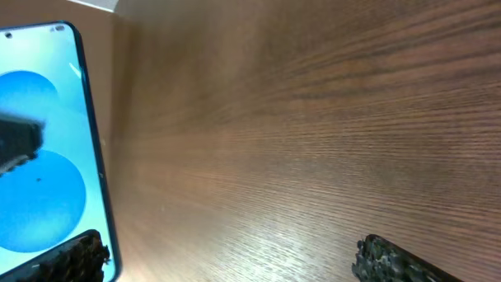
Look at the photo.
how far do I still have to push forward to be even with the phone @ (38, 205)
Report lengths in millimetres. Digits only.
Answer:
48
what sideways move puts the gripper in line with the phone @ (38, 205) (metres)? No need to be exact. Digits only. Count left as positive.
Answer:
+0.11
